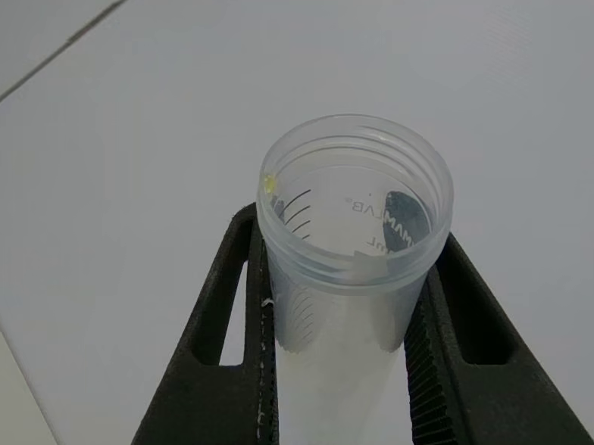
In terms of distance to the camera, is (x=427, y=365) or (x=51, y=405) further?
(x=51, y=405)

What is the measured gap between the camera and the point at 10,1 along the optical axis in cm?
36.2

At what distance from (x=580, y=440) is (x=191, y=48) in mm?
310

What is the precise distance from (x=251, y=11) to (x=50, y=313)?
9.69 inches

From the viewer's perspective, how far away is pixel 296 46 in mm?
314

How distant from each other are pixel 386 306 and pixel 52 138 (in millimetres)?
304

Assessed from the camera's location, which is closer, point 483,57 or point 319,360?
point 319,360

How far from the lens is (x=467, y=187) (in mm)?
287

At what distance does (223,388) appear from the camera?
10.6cm

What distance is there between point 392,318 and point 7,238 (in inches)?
12.54

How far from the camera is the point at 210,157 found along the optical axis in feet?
1.057

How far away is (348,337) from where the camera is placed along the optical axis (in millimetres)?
139

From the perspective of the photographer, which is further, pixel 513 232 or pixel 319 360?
pixel 513 232

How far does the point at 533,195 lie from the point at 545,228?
1.9 centimetres

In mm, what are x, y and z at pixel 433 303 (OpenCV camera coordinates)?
(36, 22, 131)

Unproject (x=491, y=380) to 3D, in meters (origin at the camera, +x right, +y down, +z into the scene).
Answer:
(0.043, 0.035, 0.107)

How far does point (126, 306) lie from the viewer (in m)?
0.327

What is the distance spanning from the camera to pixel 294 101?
0.313m

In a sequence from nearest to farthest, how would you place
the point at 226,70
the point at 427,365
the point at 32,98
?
the point at 427,365
the point at 226,70
the point at 32,98

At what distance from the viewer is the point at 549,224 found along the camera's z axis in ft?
0.908

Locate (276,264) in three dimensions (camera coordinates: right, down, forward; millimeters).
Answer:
(-6, 11, 133)

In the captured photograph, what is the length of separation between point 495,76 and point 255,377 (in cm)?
24.7

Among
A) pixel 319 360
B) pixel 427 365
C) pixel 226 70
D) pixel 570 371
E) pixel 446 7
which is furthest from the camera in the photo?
pixel 226 70
